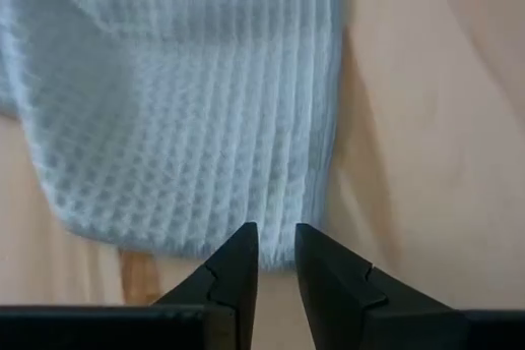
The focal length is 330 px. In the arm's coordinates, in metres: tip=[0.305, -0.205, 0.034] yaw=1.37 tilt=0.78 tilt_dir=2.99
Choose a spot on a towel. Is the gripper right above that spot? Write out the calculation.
Towel: pixel (184, 121)
Going straight down, the gripper lands at: (274, 257)
Gap right in the picture ≈ -0.039 m
Gap up in the picture ≈ 0.061 m
Picture right, in the arm's axes = (cos(yaw), sin(yaw)) = (cos(1.37), sin(1.37)) = (0.199, 0.980)
Picture up, in the arm's axes = (-sin(yaw), cos(yaw)) = (-0.980, 0.199)
Move = gap right * picture right + gap up * picture up = -0.039 * (0.199, 0.980) + 0.061 * (-0.980, 0.199) = (-0.068, -0.026) m
Goal = tip + move = (0.305, -0.205) + (-0.068, -0.026) = (0.237, -0.231) m
Length of the move = sqrt((-0.068)^2 + (-0.026)^2) = 0.073 m
Lined up (within 0.02 m)? 0.073 >= 0.02, so no
